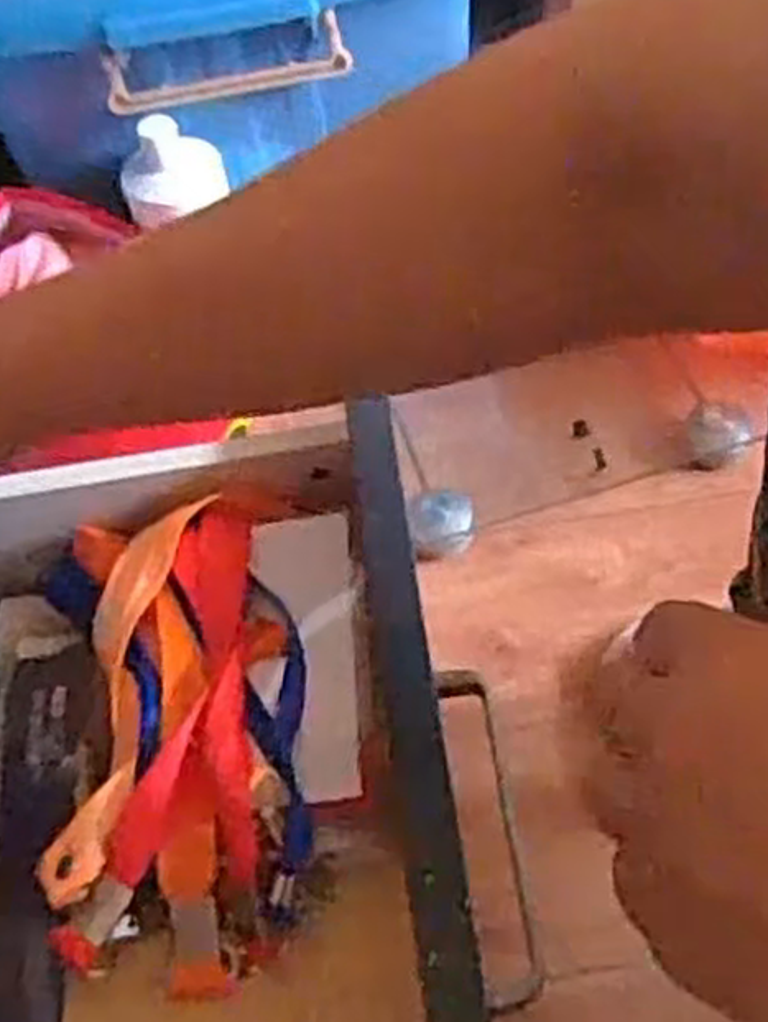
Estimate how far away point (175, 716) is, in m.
0.454
